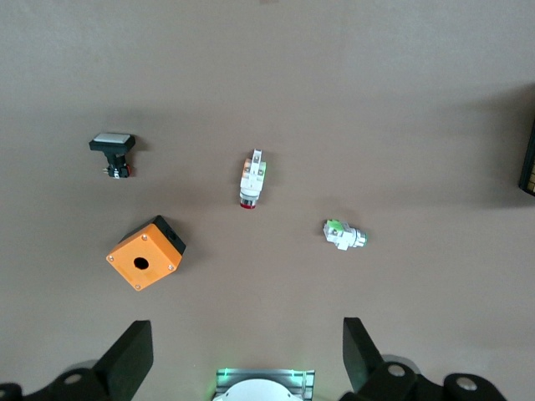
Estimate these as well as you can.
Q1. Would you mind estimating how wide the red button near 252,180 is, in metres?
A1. 0.03m

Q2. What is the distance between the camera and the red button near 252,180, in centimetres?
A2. 45cm

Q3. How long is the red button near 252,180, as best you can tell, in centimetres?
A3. 8cm

